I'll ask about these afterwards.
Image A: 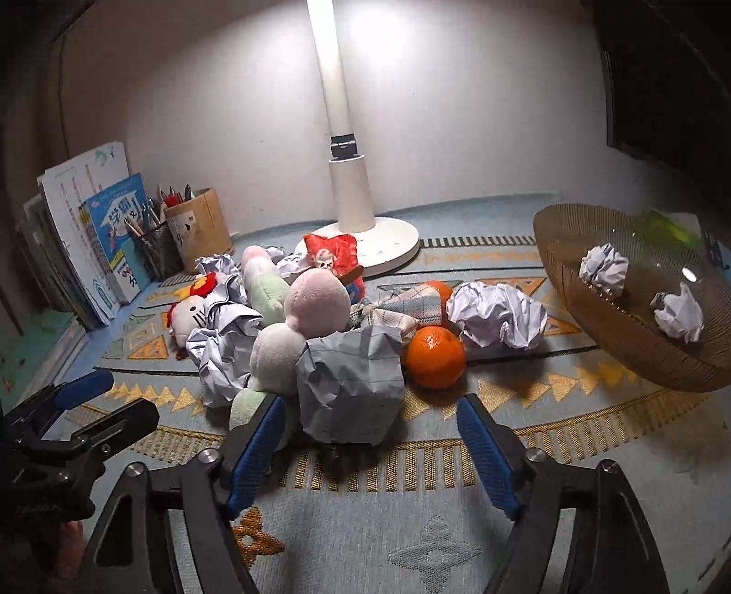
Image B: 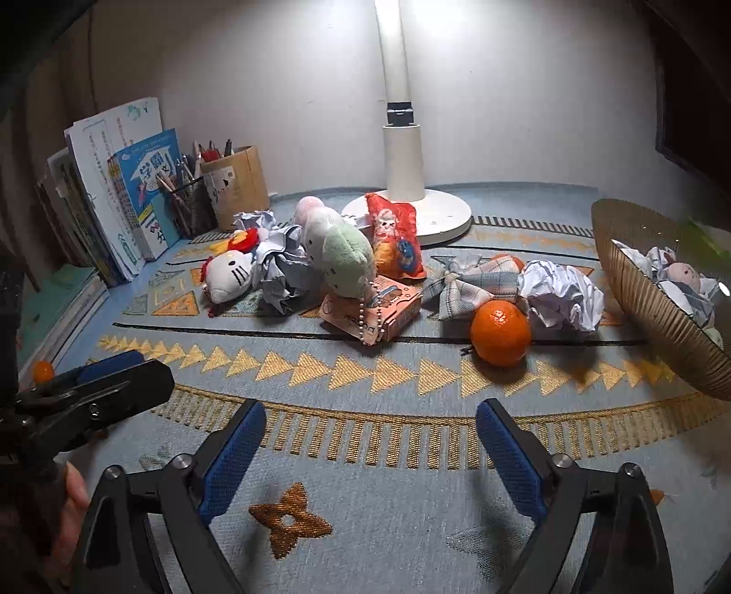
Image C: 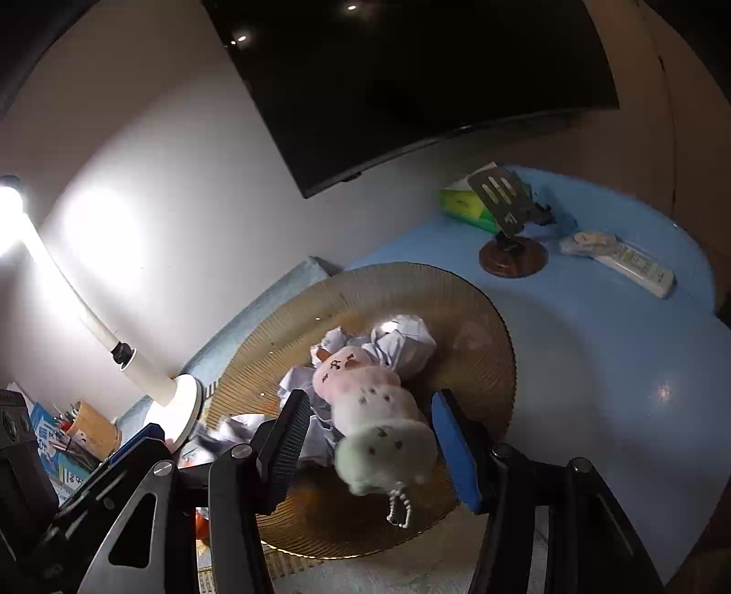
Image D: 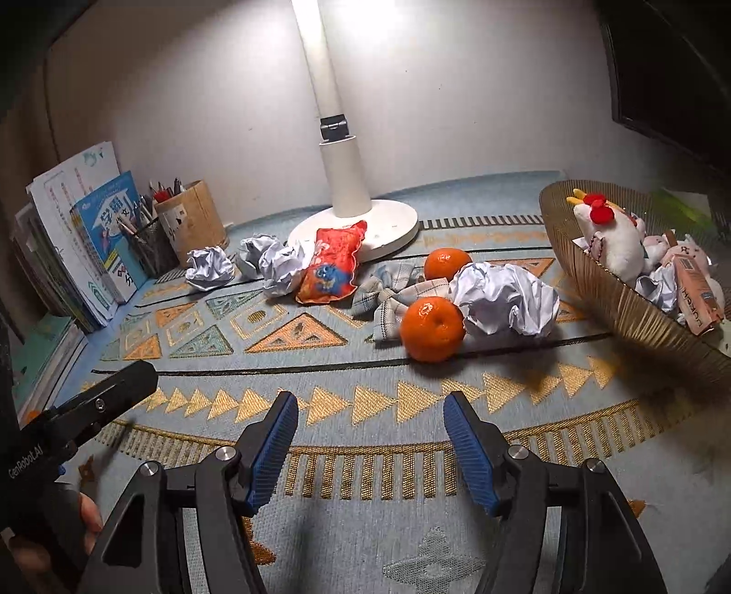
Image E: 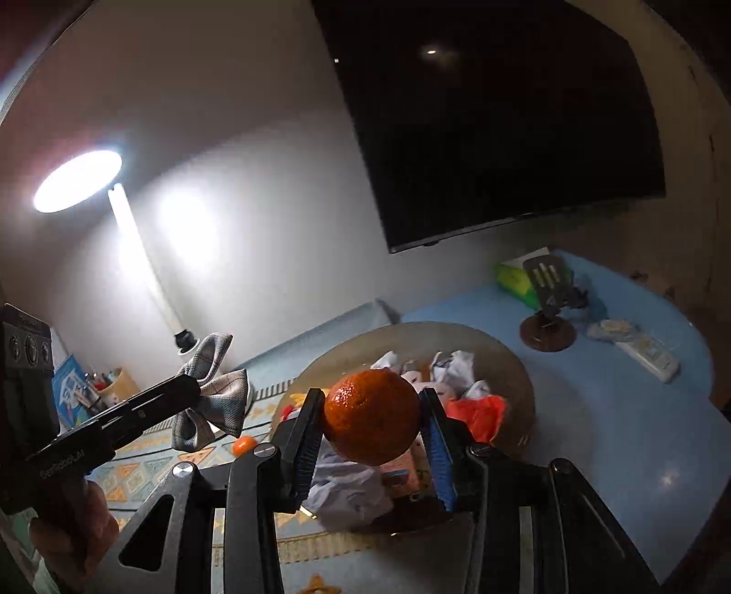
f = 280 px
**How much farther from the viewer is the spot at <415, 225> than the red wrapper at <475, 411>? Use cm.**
13.6 cm

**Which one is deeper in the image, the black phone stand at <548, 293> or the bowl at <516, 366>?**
The black phone stand

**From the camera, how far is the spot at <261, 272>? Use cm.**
45.3 cm

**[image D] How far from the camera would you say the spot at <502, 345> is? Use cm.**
17.6 cm

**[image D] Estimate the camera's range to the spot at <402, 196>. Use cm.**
38.3 cm

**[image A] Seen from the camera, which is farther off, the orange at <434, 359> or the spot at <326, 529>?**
The orange at <434, 359>

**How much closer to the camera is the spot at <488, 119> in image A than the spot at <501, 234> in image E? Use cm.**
20.4 cm

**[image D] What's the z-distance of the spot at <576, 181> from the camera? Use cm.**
20.9 cm

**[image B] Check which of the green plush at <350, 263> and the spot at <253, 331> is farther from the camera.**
The spot at <253, 331>

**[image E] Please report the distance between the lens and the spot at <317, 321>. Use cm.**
51.5 cm

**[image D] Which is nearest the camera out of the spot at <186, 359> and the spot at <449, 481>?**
The spot at <449, 481>

